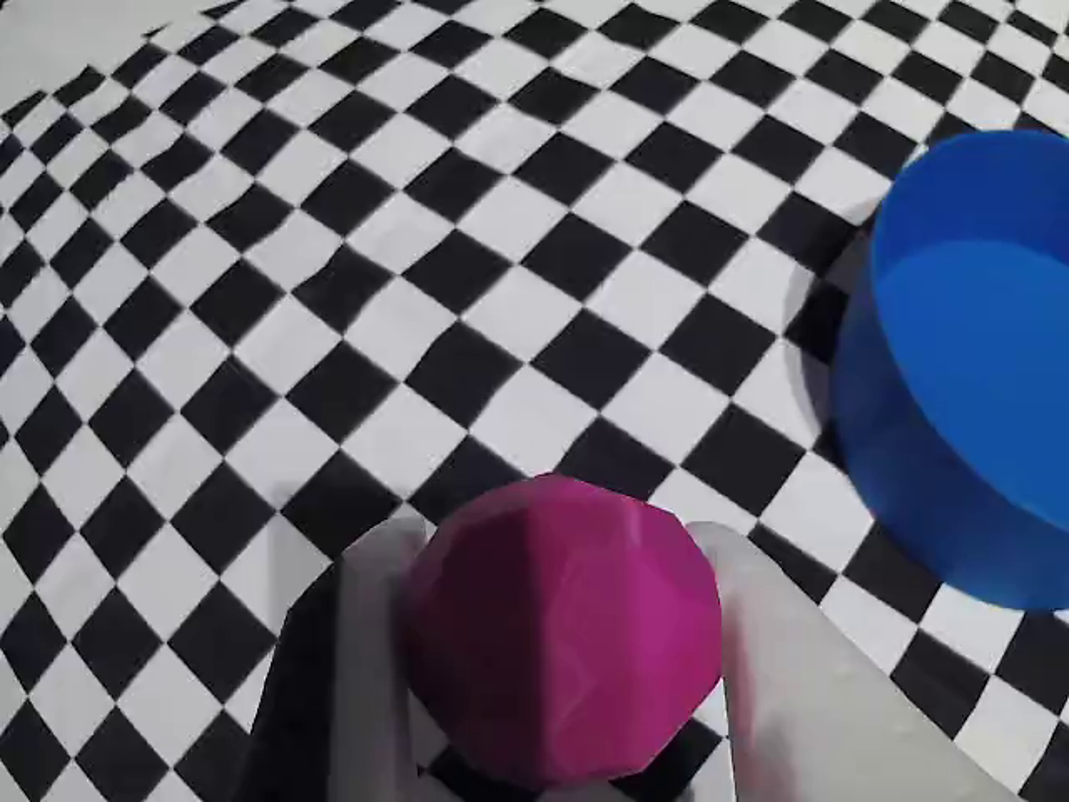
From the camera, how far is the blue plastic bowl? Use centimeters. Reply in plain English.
19.9 centimetres.
